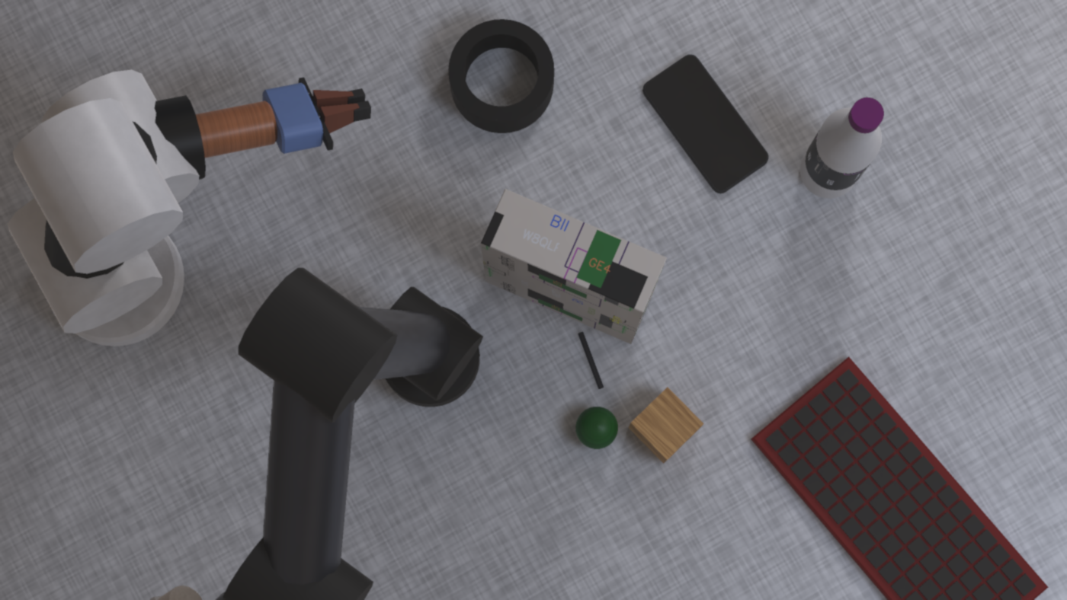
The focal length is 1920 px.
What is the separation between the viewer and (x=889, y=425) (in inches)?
75.88

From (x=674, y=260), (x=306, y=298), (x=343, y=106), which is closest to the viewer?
(x=306, y=298)

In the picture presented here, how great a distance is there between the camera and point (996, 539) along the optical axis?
1912 mm

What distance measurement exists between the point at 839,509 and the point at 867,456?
0.061 m

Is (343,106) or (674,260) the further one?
(674,260)

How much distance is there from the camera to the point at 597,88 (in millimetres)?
2000

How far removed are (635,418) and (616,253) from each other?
0.211 metres

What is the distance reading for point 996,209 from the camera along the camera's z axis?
77.98 inches

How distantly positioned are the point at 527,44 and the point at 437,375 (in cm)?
37.3

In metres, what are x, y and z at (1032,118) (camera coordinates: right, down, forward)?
(0.519, -0.189, 1.996)

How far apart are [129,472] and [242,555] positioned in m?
0.142

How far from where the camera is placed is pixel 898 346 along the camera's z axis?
1957 millimetres

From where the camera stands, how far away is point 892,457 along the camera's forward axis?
1.925 m

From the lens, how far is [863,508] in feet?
6.279

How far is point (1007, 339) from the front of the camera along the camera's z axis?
1959 mm

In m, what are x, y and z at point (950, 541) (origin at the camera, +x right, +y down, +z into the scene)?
(0.416, 0.241, 1.912)
